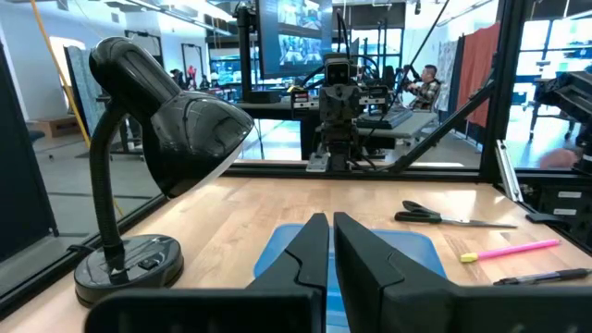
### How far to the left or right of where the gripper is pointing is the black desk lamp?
12.0 centimeters left

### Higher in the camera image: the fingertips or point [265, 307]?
the fingertips

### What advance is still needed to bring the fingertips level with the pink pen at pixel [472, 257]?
25.4 centimeters

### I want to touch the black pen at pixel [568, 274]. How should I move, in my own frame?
32.8 centimeters right; 19.5 centimeters down; 21.0 centimeters forward

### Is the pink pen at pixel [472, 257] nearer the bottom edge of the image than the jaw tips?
yes

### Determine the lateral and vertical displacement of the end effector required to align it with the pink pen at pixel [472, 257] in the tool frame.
23.2 centimeters right; 20.2 centimeters down

